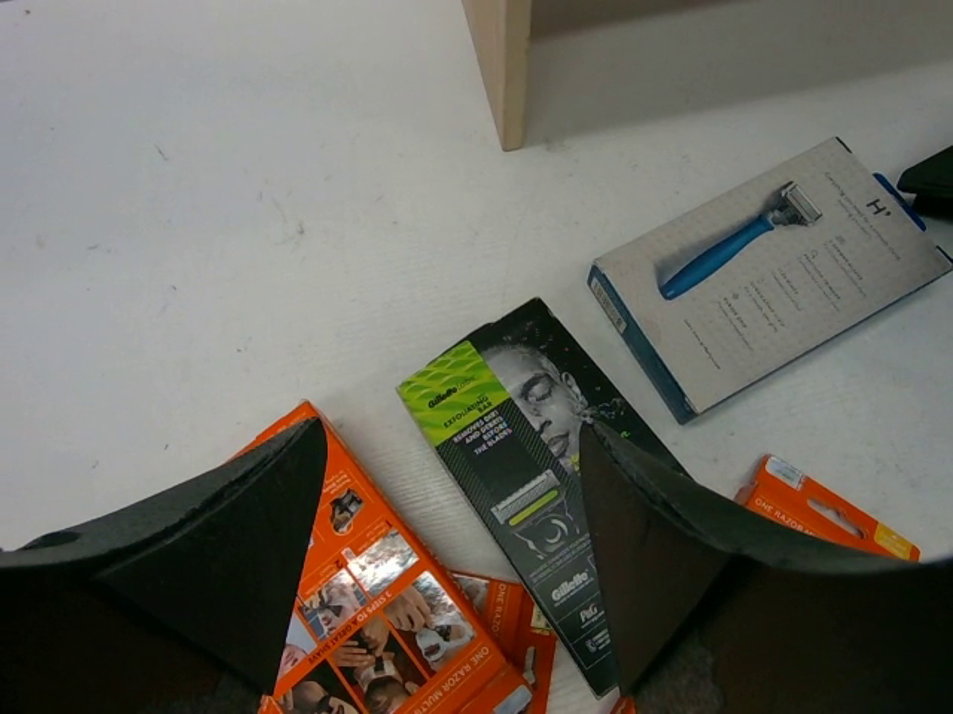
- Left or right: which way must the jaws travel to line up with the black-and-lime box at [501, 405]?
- Right, I think.
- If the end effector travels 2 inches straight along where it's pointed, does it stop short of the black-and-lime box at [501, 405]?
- yes
